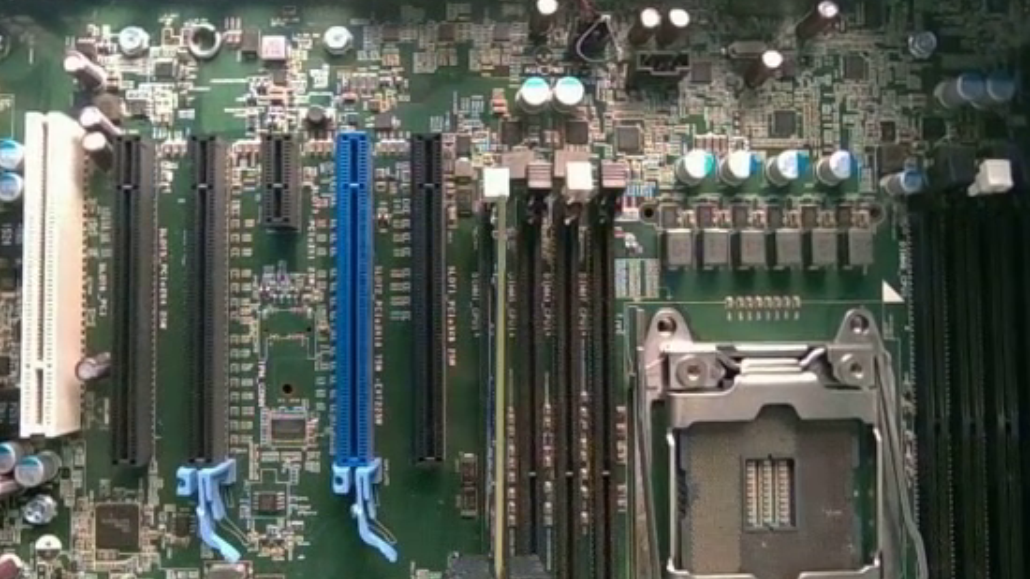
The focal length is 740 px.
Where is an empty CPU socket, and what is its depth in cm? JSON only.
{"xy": [772, 484], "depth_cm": 20.7}
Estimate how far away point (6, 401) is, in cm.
20.1
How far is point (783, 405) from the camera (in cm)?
20.6
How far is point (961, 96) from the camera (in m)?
0.209
